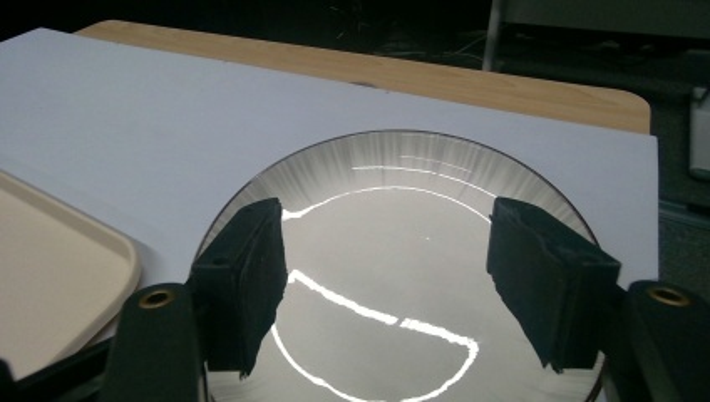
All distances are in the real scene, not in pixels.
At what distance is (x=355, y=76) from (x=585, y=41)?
1.76 metres

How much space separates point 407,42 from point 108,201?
1.87 m

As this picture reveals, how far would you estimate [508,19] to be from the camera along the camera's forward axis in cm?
141.6

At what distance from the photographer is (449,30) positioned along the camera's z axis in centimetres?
182.2

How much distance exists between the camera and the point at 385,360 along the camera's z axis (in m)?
0.16

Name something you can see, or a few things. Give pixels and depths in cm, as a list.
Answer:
- glossy plate [402,277]: 19.2 cm

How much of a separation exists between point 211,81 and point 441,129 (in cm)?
24.4

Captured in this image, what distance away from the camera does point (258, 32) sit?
4.797 ft

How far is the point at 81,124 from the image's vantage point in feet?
1.12

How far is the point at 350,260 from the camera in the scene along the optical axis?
0.20m

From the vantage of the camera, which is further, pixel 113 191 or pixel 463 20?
pixel 463 20

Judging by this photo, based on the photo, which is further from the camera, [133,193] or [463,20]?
[463,20]

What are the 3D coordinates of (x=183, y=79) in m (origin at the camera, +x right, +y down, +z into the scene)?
(-0.180, -0.128, 0.382)

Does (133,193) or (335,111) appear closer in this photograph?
(133,193)

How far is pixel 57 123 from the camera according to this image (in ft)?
1.14

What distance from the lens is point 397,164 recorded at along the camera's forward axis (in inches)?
9.15

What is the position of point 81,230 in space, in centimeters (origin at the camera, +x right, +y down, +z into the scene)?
(-17.6, 1.9, 23.2)

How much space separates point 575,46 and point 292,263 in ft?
6.56
